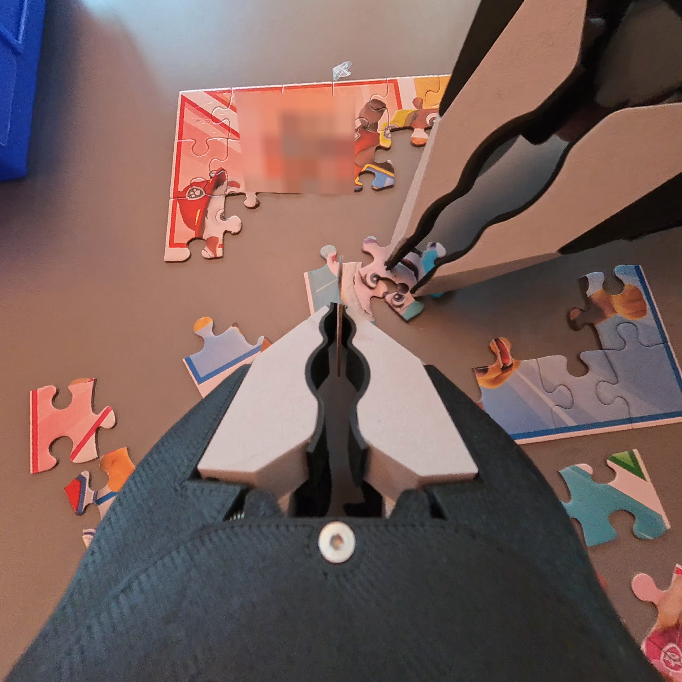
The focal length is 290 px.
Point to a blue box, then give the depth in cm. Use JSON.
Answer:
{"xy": [9, 87], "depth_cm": 15.2}

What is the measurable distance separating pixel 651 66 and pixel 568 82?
0.075ft

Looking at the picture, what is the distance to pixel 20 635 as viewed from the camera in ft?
0.420

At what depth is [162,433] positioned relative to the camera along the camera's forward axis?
0.145 metres

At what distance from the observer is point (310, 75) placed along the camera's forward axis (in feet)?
0.610

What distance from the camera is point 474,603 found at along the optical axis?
43 mm

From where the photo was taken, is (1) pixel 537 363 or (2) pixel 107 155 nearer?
(1) pixel 537 363

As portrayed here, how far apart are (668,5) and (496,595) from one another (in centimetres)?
14.6

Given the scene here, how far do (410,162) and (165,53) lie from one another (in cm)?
18.0

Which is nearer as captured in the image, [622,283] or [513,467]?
[513,467]

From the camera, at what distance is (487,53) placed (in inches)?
3.63

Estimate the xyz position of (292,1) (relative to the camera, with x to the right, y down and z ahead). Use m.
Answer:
(-0.033, -0.232, 0.198)

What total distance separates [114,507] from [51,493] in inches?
5.17

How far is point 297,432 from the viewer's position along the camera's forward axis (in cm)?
7.3

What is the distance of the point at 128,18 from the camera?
0.199 metres

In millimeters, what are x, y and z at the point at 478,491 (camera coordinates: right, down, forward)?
(29, 31, 61)

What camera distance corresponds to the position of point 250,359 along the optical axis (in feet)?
0.495

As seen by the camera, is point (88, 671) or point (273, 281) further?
point (273, 281)
